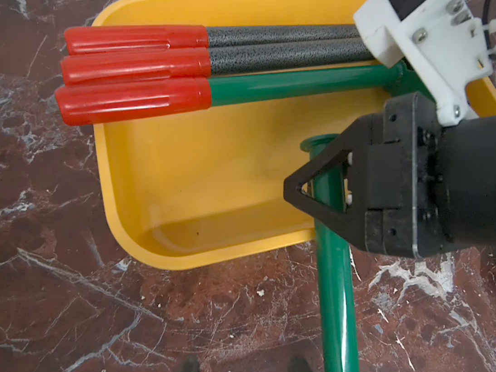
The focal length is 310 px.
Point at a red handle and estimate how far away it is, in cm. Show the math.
Position in the image: (121, 66)
Edges: (61, 70), (210, 60)
Size in the image = √((210 − 61)² + (70 − 60)²) = 149 px
True size ≈ 11.0 cm
Depth = focal length × true size / size in the image = 310 × 11.0 / 149 = 22.9 cm
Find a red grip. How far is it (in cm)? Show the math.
Position in the image: (90, 104)
Edges: (59, 107), (210, 95)
Size in the image = √((210 − 59)² + (107 − 95)²) = 151 px
True size ≈ 10.8 cm
Depth = focal length × true size / size in the image = 310 × 10.8 / 151 = 22.2 cm
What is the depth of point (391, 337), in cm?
26.8
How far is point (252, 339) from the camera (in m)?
0.257
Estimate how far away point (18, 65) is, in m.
0.335
